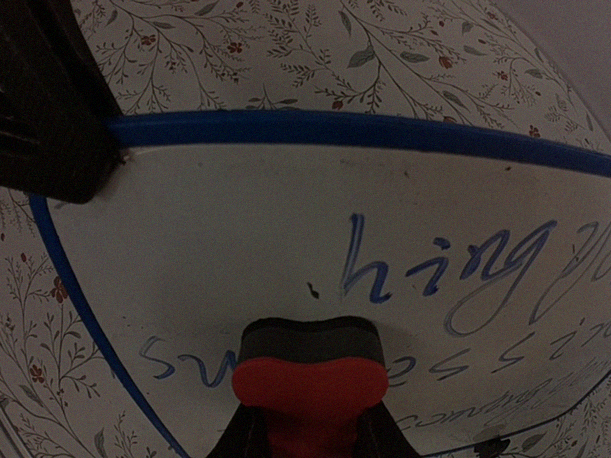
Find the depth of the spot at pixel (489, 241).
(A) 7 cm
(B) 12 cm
(A)
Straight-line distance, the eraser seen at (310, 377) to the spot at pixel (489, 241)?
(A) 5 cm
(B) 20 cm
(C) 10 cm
(A)
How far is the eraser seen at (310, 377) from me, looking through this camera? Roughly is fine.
7 cm
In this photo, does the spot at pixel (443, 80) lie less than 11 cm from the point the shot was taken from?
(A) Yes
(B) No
(B)
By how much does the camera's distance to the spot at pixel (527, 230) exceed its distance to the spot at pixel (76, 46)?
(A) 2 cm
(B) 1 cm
(A)
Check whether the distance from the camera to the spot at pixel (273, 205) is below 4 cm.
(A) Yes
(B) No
(B)
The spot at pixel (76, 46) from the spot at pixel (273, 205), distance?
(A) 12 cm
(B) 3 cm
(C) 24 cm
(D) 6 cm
(D)
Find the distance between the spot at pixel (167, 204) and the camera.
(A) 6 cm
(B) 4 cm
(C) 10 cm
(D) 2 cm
(A)
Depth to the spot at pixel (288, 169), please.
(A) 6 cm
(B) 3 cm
(A)
